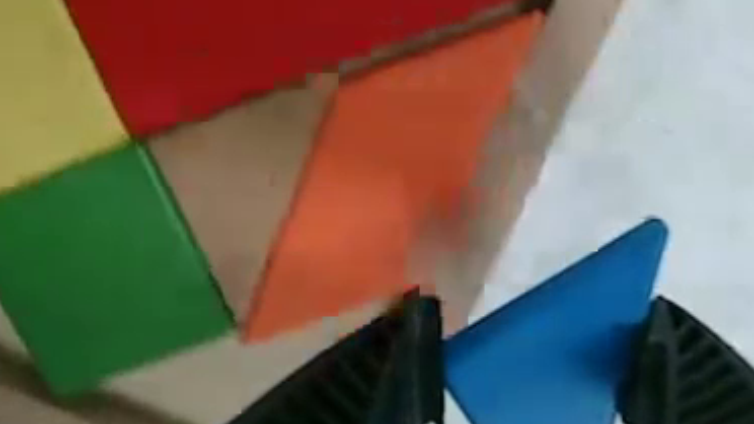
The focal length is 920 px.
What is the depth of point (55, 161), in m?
0.159
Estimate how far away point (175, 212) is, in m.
0.164
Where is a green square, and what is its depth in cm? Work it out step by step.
Location: (88, 256)
Edges: (49, 178), (137, 365)
Apparent size = sqrt((137 - 49)**2 + (365 - 178)**2) = 207 px
True size ~ 3.8 cm
Distance from the camera = focal length * true size / apparent size = 920 * 3.8 / 207 = 16.9 cm
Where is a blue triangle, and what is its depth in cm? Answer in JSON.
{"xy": [515, 408], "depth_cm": 12.5}
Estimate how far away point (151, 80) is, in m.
0.156
